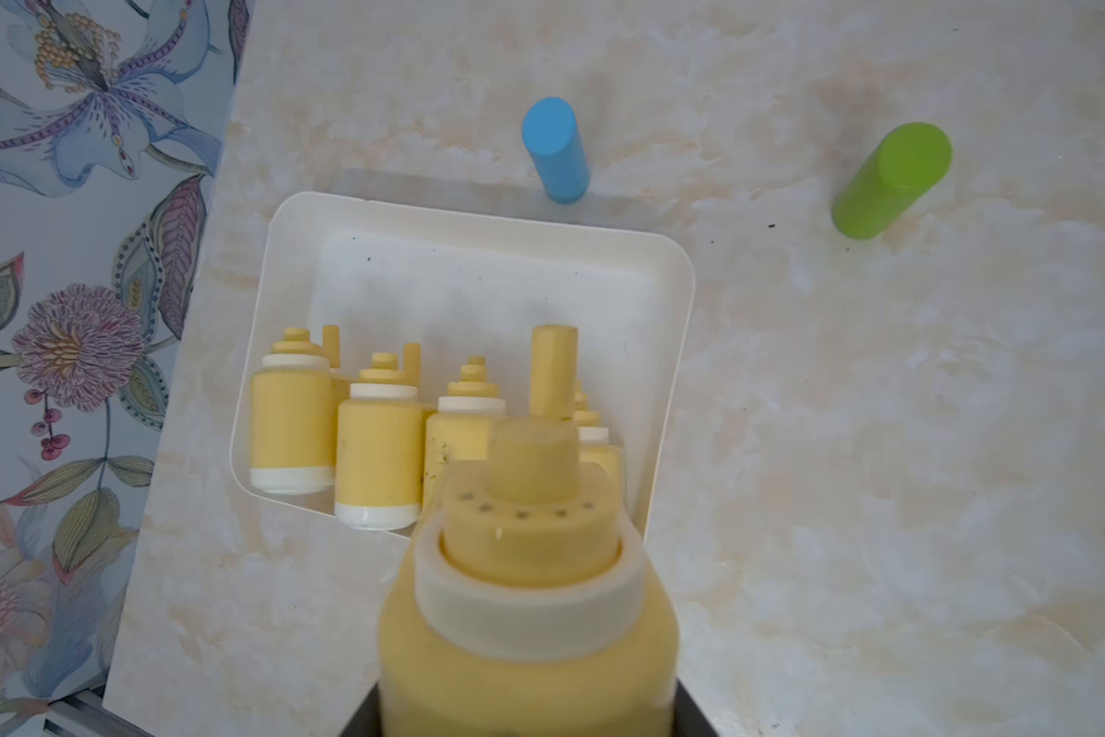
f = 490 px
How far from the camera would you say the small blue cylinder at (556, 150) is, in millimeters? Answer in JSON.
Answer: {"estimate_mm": 256}
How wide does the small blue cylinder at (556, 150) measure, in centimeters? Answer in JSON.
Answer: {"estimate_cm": 2.9}
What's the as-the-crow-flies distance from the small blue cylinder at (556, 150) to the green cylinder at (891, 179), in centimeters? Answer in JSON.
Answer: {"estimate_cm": 15.7}
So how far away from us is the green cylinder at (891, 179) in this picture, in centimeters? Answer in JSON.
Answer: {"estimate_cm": 21.8}
